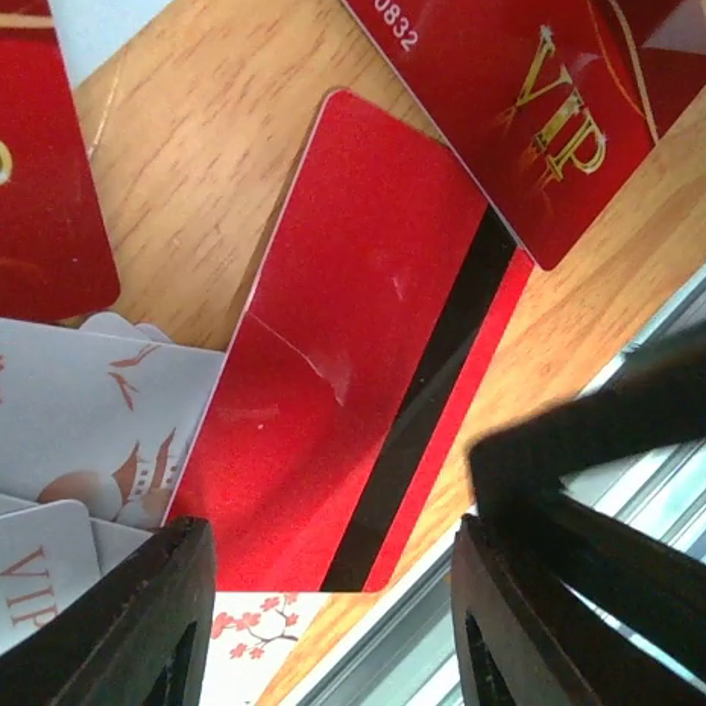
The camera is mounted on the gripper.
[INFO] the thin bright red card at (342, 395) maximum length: 8.6 cm
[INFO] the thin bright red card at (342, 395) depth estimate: 10.4 cm
